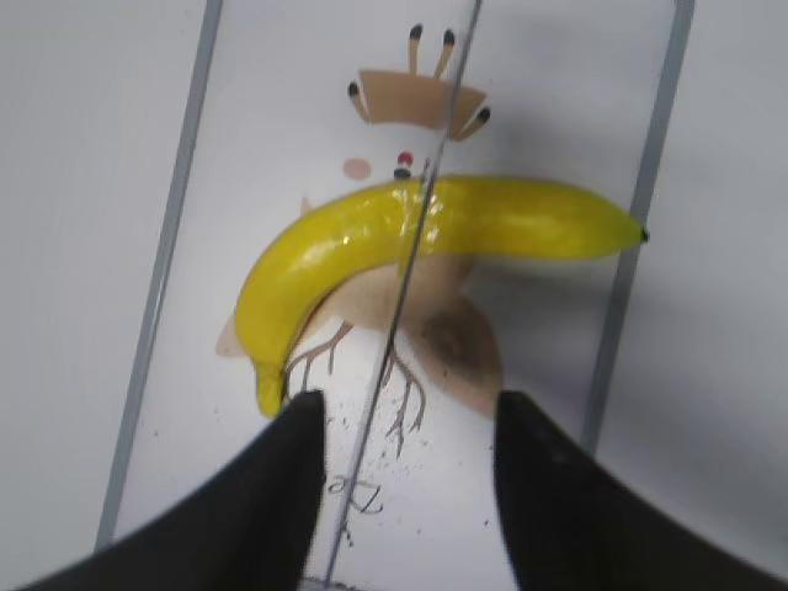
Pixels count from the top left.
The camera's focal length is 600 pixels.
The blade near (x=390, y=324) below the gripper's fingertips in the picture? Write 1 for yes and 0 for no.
0.
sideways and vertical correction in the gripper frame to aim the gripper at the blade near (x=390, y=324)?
It's 0.7cm to the left and 4.9cm down in the gripper's frame.
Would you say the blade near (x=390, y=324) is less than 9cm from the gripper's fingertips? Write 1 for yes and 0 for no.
0
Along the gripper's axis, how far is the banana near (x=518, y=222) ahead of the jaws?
Still 14.0cm.
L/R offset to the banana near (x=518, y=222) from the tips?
About 4.7cm to the right, I think.
